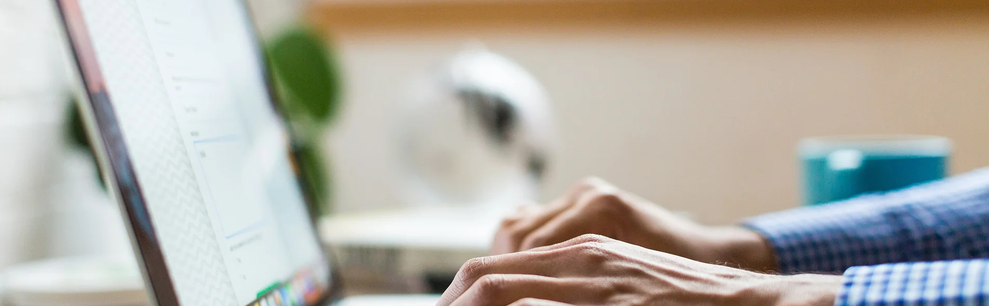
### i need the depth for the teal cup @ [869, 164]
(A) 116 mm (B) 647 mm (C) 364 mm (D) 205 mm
(B)

